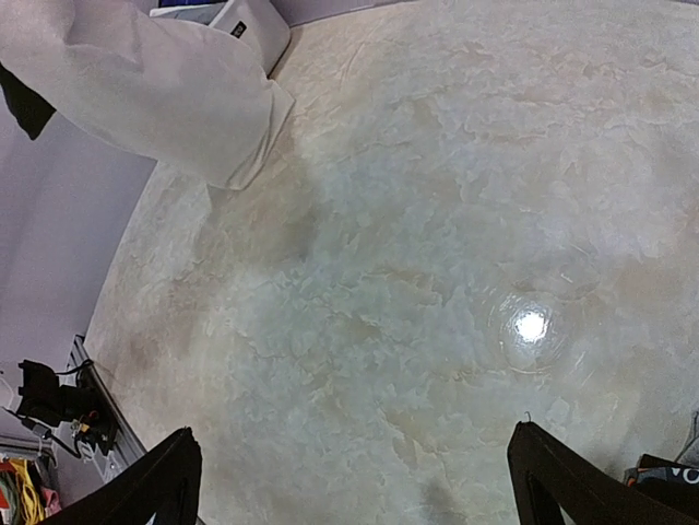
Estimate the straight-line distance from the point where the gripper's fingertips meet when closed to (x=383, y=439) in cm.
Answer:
18.8

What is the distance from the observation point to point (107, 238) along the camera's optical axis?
65.5 centimetres

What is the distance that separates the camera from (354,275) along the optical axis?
0.33 meters

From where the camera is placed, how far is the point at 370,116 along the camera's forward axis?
38.4 cm

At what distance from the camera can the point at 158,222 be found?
56.5 centimetres

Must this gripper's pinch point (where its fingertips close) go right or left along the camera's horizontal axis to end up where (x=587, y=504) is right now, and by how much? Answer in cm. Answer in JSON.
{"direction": "right", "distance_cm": 4.7}

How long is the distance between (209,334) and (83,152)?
492 mm

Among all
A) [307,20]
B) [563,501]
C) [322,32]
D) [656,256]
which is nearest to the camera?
[563,501]

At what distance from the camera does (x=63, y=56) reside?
20.2cm

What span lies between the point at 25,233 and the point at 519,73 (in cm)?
81.7

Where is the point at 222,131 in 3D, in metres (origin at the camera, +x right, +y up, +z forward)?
(-0.143, 0.143, 0.382)

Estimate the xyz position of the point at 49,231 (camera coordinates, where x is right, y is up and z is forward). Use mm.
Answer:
(-581, 57, 555)

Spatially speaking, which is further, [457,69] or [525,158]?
[457,69]

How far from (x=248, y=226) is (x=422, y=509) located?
344mm

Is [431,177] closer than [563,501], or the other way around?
[563,501]

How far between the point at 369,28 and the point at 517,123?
28.4 centimetres

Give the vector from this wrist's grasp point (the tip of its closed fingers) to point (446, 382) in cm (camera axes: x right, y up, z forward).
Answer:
(6.7, -3.4, 16.0)

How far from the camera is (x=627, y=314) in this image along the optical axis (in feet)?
0.66

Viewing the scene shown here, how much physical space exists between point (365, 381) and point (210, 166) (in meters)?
0.29

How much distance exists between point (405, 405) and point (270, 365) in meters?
0.14

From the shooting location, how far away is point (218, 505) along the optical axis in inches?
12.33

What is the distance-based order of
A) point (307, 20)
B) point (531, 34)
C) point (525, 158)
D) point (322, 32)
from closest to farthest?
point (525, 158) → point (531, 34) → point (322, 32) → point (307, 20)

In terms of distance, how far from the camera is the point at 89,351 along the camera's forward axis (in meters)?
0.58

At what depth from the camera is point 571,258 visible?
233mm

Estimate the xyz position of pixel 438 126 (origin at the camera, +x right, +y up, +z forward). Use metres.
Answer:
(0.083, 0.128, 0.334)

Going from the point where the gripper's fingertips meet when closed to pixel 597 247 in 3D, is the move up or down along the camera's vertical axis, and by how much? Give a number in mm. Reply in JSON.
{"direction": "up", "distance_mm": 62}

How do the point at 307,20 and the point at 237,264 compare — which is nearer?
the point at 237,264
